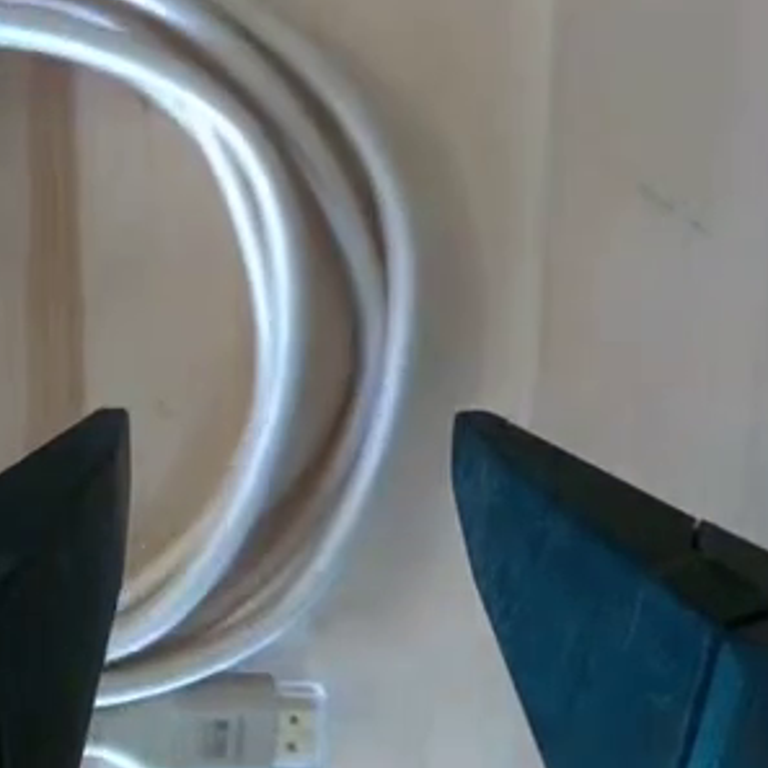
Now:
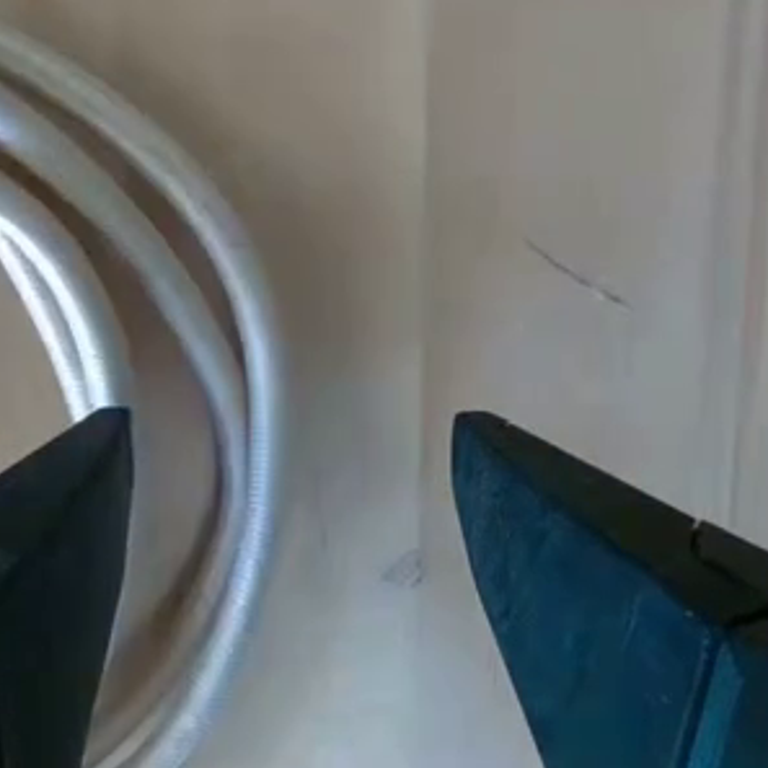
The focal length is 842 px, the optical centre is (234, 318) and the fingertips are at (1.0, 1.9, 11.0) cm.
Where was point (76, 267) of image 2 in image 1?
[267, 164]
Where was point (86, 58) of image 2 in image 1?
[290, 14]
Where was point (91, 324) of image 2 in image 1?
[275, 215]
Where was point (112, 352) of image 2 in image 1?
[299, 239]
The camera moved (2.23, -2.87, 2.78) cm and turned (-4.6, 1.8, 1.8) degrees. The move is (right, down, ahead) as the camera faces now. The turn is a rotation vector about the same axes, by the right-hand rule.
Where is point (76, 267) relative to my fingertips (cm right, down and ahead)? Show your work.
Same point in image 1: (267, 164)
Lens distortion: small
With the camera's turn undone = (267, 164) rotated by (4.6, -1.8, -1.8) degrees = (235, 93)
Shift in y = 93 − 267 = -174 px
Pixels from centre = 93 − 318 = -225 px
Depth = (focal length × move down − pixels from centre × move ahead) / shift = (842 × (-2.87) − (-225) × 2.78) / (-174) = (-2416.54 − (-625.5)) / (-174) = -1791.04 / (-174) = 10.3 cm
Right of the camera = (x − centre x) × depth / focal length = (76 − 234) × 10.3 / 842 = -1.9 cm
Down from the camera = (y − centre y) × depth / focal length = (267 − 318) × 10.3 / 842 = -0.6 cm
From the fingertips = (right, down, depth) − fingertips = (-1.9, -0.6, 10.3) − (1.0, 1.9, 11.0) = (-2.9, -2.5, -0.7) cm
If I closed now, would that point be between the fingertips? no
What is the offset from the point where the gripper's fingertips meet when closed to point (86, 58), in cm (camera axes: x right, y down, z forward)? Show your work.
Same point in image 1: (290, 14)
Lens distortion: small
With the camera's turn undone = (290, 14) rotated by (4.6, -1.8, -1.8) degrees = (254, -66)
Shift in x = 254 − 86 = 168 px
Pixels from centre = 254 − 234 = 20 px
Depth = (focal length × move right − pixels from centre × move ahead) / shift = (842 × 2.23 − 20 × 2.78) / 168 = (1877.66 − 55.6) / 168 = 1822.06 / 168 = 10.8 cm
Right of the camera = (x − centre x) × depth / focal length = (86 − 234) × 10.8 / 842 = -1.9 cm
Down from the camera = (y − centre y) × depth / focal length = (58 − 318) × 10.8 / 842 = -3.3 cm
From the fingertips = (right, down, depth) − fingertips = (-1.9, -3.3, 10.8) − (1.0, 1.9, 11.0) = (-2.9, -5.2, -0.2) cm
If I closed now, would that point be between the fingertips? no
